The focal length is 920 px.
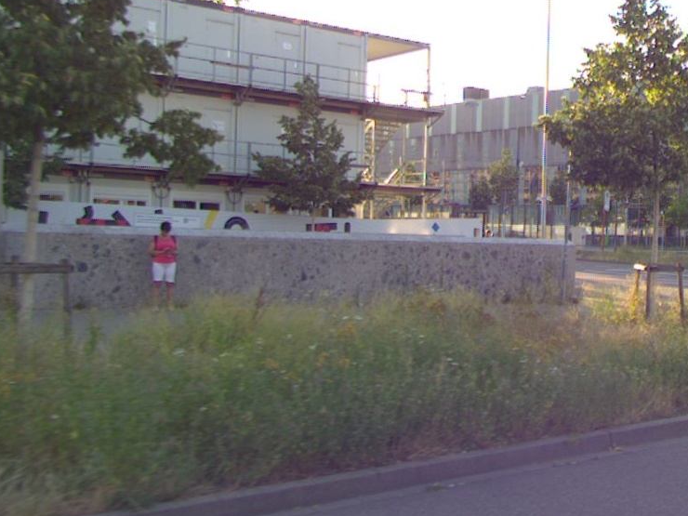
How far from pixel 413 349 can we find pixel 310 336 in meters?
1.38

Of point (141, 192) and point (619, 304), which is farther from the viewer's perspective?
point (141, 192)

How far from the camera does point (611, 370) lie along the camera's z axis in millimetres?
7031

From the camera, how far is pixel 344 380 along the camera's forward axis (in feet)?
23.4

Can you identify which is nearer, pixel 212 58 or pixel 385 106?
pixel 212 58

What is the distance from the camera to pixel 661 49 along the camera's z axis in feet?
45.2

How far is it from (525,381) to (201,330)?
320cm

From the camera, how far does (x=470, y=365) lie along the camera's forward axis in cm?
747

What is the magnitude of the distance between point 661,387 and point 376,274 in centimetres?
1220

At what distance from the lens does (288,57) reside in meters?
32.7

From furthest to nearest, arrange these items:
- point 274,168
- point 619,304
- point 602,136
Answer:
point 274,168, point 619,304, point 602,136

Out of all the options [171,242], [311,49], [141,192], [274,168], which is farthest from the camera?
[311,49]

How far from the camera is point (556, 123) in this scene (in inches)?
569

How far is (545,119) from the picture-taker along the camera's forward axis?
14.6 metres

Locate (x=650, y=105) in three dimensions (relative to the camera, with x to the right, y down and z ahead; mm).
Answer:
(4747, -2280, 13751)

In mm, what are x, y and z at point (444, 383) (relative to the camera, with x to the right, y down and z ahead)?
(804, 950, 7231)

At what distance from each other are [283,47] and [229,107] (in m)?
2.89

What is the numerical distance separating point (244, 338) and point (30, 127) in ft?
10.1

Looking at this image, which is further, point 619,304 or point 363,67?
point 363,67

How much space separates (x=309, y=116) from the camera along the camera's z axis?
29.6 m

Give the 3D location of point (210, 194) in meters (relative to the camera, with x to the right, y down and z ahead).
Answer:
(-4.27, -2.02, 31.76)

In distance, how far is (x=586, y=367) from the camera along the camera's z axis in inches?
300

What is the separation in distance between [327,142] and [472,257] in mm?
14210
